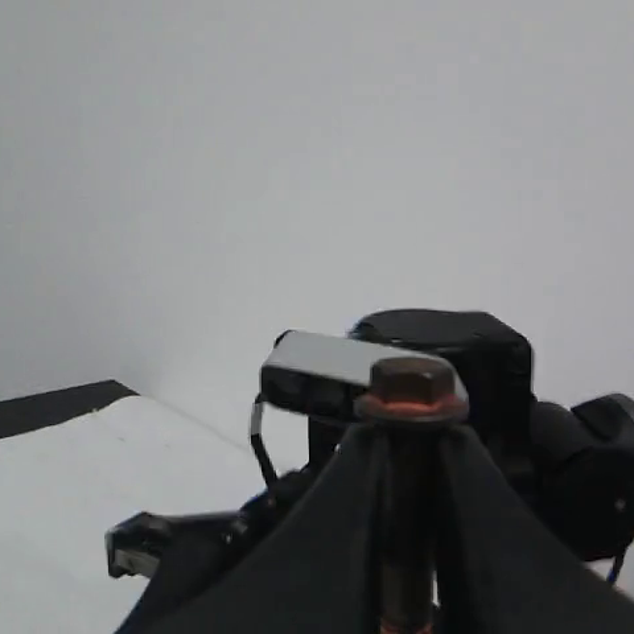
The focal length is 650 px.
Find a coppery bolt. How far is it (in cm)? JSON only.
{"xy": [402, 379], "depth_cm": 10.8}
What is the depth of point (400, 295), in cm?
73.0
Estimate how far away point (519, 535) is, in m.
0.080
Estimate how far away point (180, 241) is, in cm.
80.7
